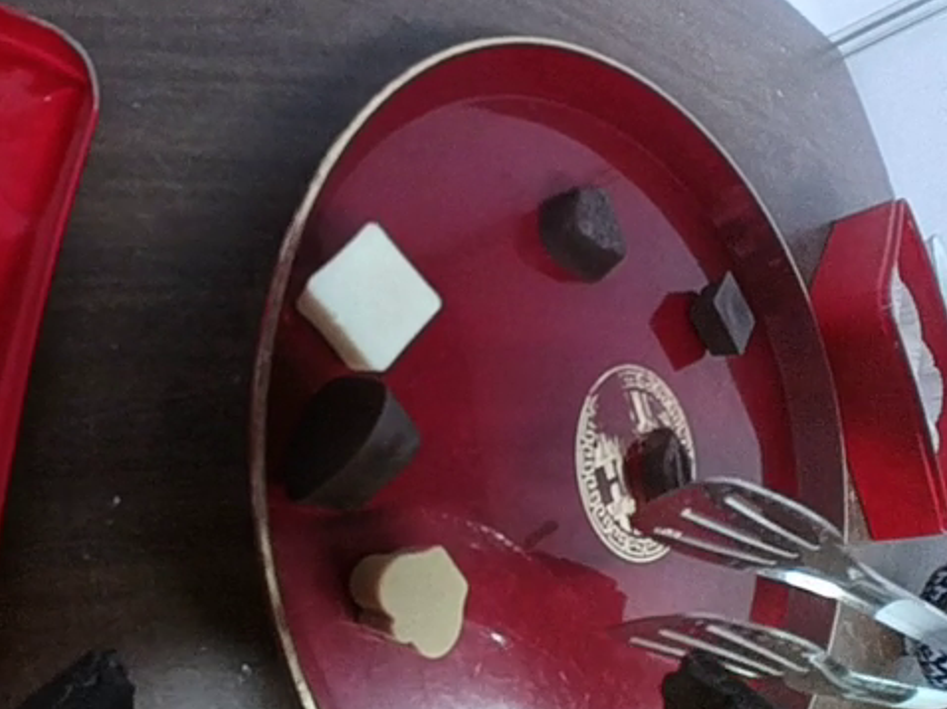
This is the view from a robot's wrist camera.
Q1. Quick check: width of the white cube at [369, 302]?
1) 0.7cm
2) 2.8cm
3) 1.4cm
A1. 2) 2.8cm

